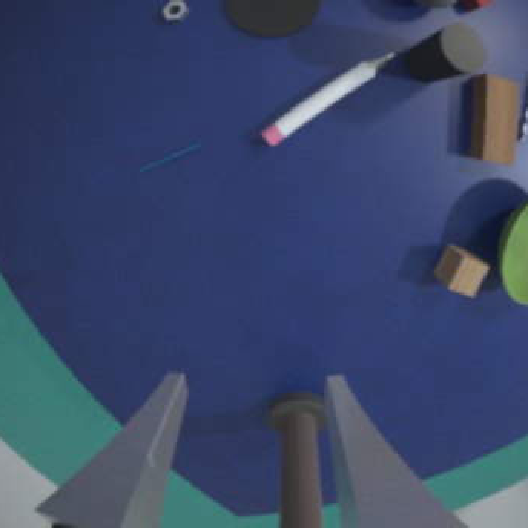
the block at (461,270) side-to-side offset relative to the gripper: Right: 196 mm.
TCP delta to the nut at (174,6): Left: 86 mm / up: 247 mm / forward: 188 mm.
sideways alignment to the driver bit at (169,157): Left: 93 mm.
